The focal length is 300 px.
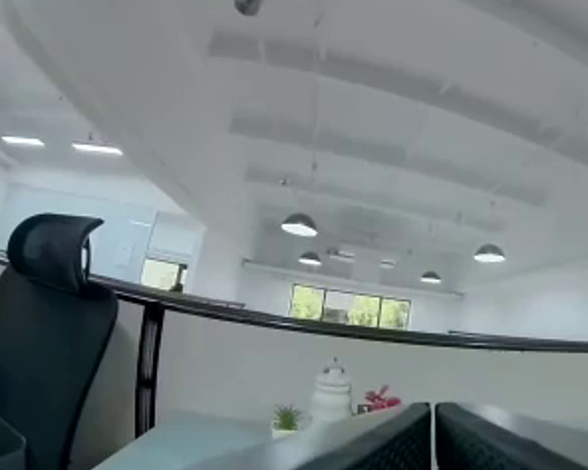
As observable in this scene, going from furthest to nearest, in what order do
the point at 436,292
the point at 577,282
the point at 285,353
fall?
the point at 436,292, the point at 577,282, the point at 285,353

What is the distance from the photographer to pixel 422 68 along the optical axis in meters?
2.827

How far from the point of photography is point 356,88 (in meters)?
3.394

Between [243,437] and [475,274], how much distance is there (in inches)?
266.89

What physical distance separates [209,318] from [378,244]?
580.3 cm

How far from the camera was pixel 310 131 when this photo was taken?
4549 mm

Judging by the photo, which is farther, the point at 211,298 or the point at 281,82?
the point at 211,298

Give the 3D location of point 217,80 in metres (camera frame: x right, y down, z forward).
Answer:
(-1.050, -1.903, 3.818)

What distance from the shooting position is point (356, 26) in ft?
8.656

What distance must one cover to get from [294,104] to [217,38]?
1.267 metres

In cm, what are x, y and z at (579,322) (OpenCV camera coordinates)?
(404.2, 130.4, 289.3)

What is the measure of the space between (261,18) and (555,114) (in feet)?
11.220

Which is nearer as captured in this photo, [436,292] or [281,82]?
[281,82]

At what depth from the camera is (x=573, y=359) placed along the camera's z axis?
597 mm

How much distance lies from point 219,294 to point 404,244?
386.1 centimetres

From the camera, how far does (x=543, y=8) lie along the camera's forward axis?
1.534m

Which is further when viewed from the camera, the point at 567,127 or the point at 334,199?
the point at 334,199

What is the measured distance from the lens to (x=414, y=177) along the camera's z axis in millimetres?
4592

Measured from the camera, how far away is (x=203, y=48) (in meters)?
3.333

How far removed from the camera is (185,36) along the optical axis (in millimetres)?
3013

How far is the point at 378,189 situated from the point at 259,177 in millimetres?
2151

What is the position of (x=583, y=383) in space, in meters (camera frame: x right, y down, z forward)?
(0.864, 0.488, 0.568)

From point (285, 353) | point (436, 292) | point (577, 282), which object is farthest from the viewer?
point (436, 292)
